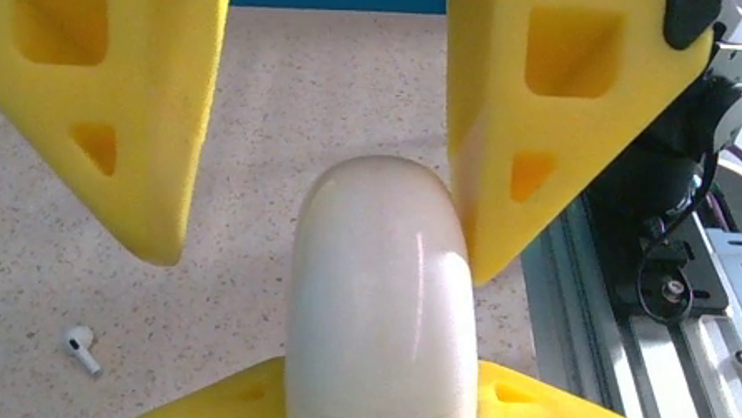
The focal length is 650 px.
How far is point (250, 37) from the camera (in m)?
0.611
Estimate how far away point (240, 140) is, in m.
0.500
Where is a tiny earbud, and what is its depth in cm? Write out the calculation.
Pixel: (80, 337)
Edge pixels: (76, 326), (86, 370)
Size in pixels = sqrt((86 - 76)^2 + (370 - 326)^2) = 45 px
Real size: about 2.6 cm
Depth = focal length * real size / size in pixels = 650 * 2.6 / 45 = 37.6 cm
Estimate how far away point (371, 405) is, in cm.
5.9
